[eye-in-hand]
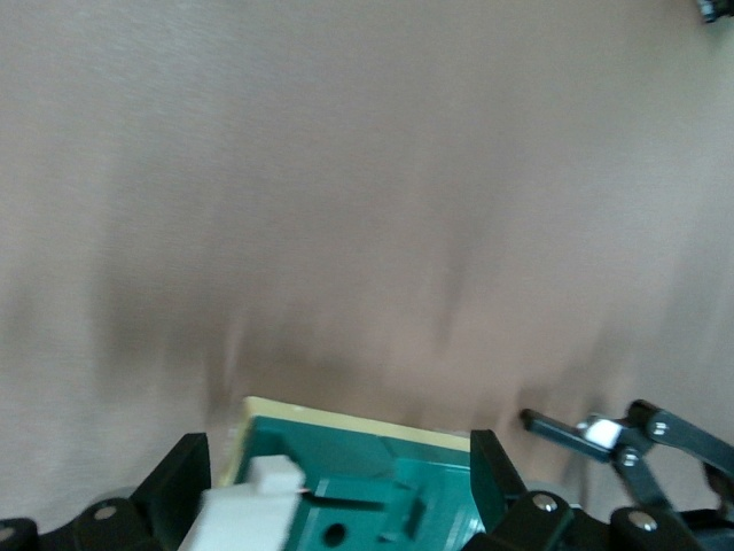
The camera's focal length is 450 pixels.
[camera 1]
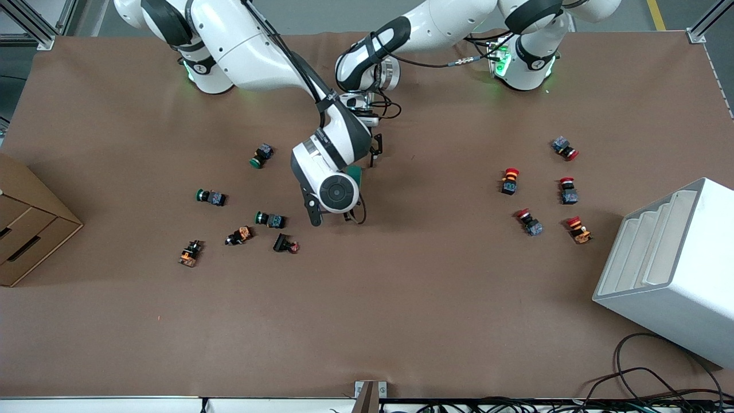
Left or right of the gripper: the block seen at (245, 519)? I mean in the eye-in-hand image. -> left
